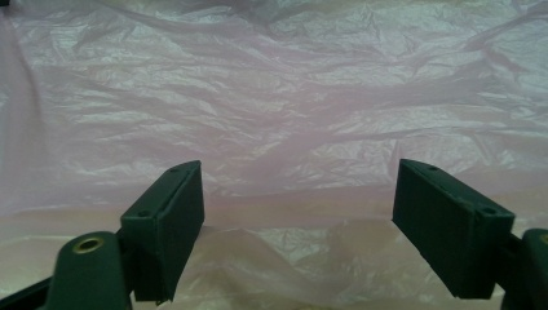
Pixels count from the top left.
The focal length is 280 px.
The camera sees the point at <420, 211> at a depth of 8.5 cm.
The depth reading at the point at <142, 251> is 6.6 cm.
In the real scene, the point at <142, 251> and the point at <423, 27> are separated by 26.8 cm, point to point.
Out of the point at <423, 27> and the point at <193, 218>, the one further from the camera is the point at <423, 27>.
